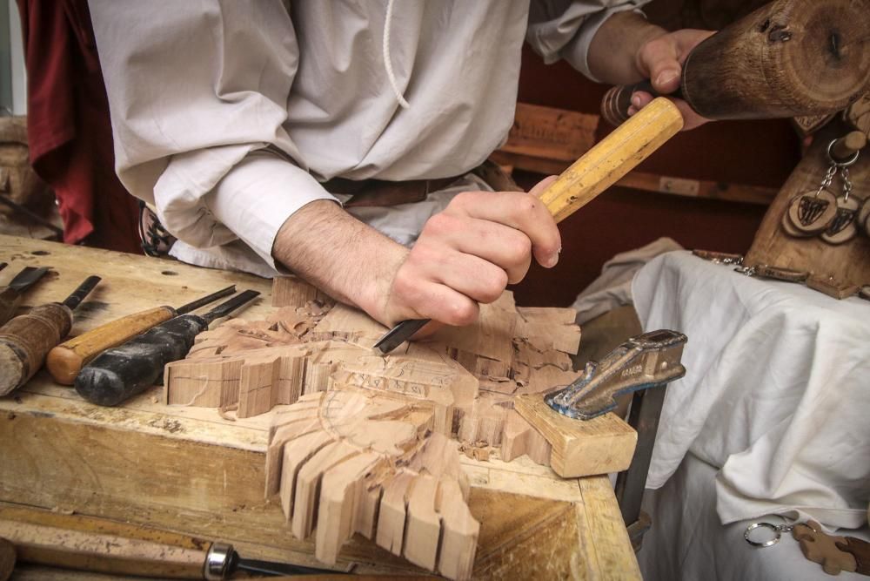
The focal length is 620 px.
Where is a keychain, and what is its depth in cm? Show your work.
Position in the image: (825, 206)
Edges: (807, 236), (858, 152)
Size in pixels = √((858 − 807)² + (236 − 152)²) = 98 px
Physical size ≈ 10.0 cm
Distance from the camera = focal length × physical size ÷ size in pixels = 620 × 10.0 ÷ 98 = 63.3 cm
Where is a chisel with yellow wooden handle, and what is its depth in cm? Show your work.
Position in the image: (586, 178)
Edges: (380, 350), (675, 107)
Size in pixels = √((675 − 380)² + (350 − 107)²) = 382 px
Physical size ≈ 25.2 cm
Distance from the camera = focal length × physical size ÷ size in pixels = 620 × 25.2 ÷ 382 = 40.9 cm
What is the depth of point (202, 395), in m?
0.391
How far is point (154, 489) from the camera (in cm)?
36.9
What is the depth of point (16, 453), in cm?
36.6
